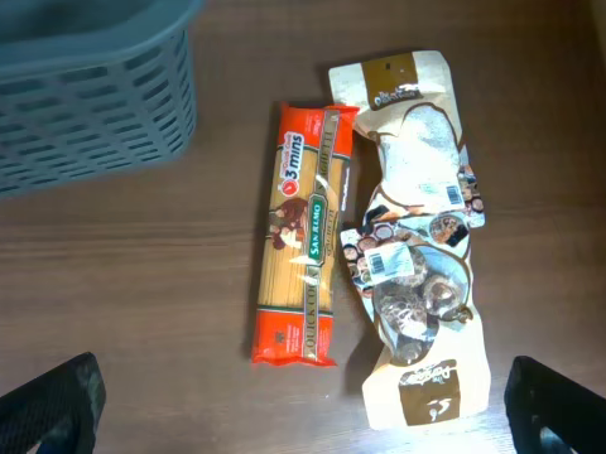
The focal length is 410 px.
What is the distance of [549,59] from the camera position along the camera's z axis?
1.875ft

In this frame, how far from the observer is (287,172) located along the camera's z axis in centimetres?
45.7

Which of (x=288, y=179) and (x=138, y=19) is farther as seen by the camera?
(x=288, y=179)

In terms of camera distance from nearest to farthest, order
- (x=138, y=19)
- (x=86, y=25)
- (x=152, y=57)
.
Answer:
(x=138, y=19) < (x=152, y=57) < (x=86, y=25)

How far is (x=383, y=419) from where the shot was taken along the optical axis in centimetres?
43.4

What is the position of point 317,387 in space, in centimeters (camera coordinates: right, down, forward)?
(1.6, 17.8, 45.4)

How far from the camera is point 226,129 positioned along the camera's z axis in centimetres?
49.8

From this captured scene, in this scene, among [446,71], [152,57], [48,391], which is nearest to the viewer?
[48,391]

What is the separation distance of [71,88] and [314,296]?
291 mm

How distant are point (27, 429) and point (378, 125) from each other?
0.463 meters

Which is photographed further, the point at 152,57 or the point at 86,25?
the point at 86,25

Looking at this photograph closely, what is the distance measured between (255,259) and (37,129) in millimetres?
250

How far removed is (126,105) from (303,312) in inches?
10.08

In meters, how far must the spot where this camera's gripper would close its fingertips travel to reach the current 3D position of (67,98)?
0.256

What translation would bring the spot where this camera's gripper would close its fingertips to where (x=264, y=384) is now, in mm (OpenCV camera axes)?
(-42, 137, 353)

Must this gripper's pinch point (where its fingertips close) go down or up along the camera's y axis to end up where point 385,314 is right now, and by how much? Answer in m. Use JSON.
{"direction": "down", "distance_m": 0.061}

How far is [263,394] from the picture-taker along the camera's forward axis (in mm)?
446

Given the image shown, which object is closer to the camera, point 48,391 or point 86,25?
point 48,391

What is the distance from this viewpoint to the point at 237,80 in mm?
513

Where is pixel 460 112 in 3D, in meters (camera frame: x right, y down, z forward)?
(0.208, -0.151, 0.538)

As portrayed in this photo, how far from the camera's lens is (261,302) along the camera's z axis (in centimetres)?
43.8

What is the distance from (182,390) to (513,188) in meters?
0.468

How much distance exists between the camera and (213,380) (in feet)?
1.456

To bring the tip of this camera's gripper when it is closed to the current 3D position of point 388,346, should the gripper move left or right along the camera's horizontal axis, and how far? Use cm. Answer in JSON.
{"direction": "right", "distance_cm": 9.1}

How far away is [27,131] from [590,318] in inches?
24.54

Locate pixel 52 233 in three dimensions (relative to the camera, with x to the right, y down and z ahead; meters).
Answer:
(-0.278, 0.008, 0.454)

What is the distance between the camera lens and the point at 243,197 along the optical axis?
1.590ft
